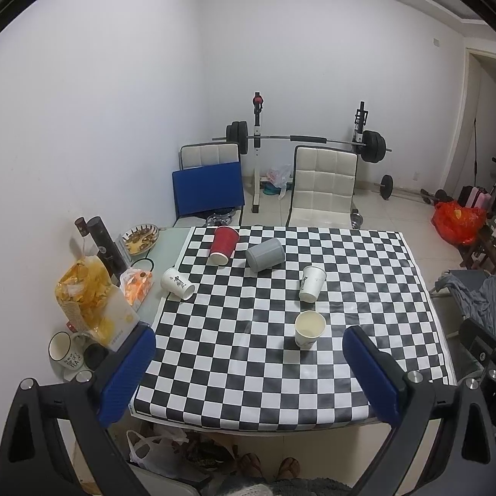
nearer of the chip bag and the snack plate - the chip bag
the grey cup at (265, 255) grip opening - 8.0cm
the red cup at (223, 245) width, estimated - 7.2cm
farther from lens, the barbell rack or the printed white cup at (177, 283) - the barbell rack
the red cup at (223, 245) depth estimate - 72.1cm
the grey cup at (265, 255) tip-to-tip length - 11.5cm
